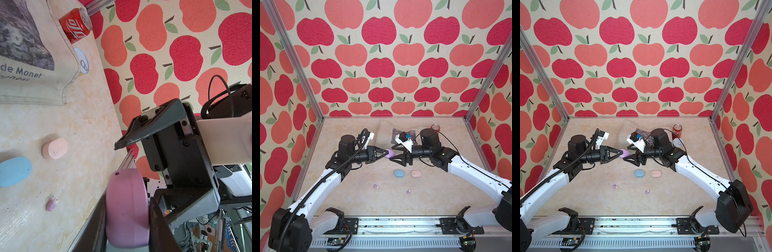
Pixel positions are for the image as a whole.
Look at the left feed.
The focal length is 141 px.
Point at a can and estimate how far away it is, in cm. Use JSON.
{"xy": [76, 23], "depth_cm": 38.2}
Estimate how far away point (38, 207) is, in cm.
28.9
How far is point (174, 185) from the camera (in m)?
0.165
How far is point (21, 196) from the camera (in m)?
0.264
